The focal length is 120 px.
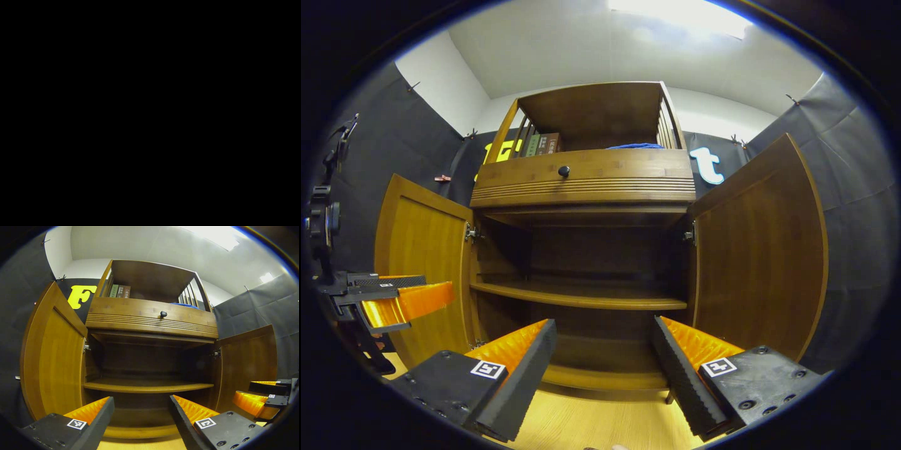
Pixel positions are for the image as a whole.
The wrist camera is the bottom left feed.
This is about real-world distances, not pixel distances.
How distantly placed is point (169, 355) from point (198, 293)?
4.692 ft

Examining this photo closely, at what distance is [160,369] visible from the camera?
0.72 meters

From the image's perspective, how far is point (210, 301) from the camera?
6.106ft

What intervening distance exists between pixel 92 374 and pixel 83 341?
0.21m

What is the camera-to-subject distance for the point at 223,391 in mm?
352

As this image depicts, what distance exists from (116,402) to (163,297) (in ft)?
3.33

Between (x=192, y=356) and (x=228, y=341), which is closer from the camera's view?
(x=228, y=341)

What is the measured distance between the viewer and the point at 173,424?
0.46m

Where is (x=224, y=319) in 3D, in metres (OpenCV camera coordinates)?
(0.903, -0.270, 1.132)

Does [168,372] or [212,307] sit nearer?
[168,372]

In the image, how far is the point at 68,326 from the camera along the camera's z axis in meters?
0.22

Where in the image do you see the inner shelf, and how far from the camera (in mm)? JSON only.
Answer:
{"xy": [148, 387], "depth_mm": 411}

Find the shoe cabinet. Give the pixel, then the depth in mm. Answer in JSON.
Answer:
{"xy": [148, 320], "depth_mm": 415}

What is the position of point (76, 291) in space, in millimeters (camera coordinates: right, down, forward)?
(-689, -526, 834)

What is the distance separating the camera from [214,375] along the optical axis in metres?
0.43

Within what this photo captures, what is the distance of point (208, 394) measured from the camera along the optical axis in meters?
0.42

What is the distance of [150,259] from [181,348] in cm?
196.2

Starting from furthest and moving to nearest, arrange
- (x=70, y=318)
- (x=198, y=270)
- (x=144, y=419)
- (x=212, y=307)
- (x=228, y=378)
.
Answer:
1. (x=198, y=270)
2. (x=212, y=307)
3. (x=144, y=419)
4. (x=228, y=378)
5. (x=70, y=318)

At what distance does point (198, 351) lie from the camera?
596 mm
